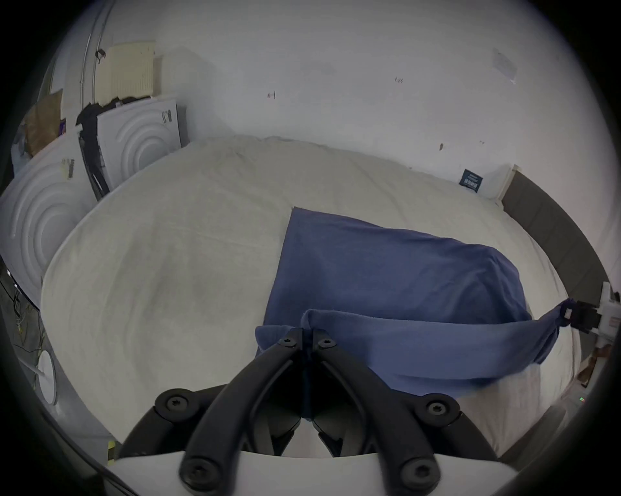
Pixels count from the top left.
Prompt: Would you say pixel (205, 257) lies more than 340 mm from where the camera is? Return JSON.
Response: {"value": false}

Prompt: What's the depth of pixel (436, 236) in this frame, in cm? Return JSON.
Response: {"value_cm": 37.7}

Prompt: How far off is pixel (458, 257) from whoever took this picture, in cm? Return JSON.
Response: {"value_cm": 30.9}

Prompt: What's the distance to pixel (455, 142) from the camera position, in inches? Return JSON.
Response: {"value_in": 28.4}

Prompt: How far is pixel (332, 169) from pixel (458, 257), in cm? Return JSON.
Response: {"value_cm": 45.8}

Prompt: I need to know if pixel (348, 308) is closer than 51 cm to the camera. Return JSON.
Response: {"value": true}

